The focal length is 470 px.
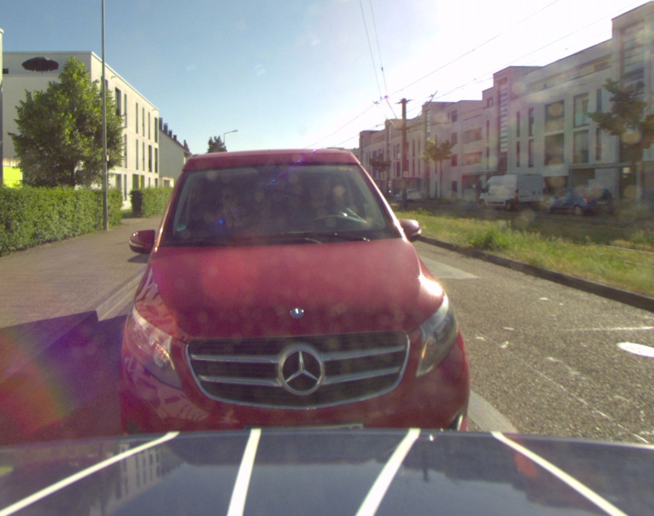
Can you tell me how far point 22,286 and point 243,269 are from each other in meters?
6.27

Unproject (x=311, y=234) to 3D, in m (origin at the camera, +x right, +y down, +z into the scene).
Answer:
(-0.17, -0.21, 4.07)

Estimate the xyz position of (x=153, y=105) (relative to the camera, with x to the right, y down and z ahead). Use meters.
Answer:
(-15.72, -13.63, 38.85)

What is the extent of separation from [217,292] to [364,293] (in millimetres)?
799

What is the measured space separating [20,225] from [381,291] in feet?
32.7

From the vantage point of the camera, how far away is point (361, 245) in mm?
3952

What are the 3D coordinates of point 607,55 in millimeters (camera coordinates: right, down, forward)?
(20501, -15329, 37091)

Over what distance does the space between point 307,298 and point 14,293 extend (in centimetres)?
628

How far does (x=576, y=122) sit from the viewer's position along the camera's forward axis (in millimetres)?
38855

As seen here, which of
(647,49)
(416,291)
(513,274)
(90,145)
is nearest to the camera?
(416,291)

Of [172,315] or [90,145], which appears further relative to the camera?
[90,145]

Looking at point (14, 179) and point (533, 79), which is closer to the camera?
point (14, 179)

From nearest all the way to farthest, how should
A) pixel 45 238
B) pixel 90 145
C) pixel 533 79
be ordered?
pixel 45 238 → pixel 90 145 → pixel 533 79

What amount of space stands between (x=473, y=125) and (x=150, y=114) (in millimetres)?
38404

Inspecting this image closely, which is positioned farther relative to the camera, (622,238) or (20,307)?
(622,238)

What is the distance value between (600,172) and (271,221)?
3737 cm

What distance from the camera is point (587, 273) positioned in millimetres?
8080

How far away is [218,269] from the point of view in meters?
2.84

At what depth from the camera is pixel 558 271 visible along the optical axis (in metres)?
8.48

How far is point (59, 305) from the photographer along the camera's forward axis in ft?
20.3

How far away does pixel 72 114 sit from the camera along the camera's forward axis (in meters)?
15.9

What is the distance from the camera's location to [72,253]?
10.6 m

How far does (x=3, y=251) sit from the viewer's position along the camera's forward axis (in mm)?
9120
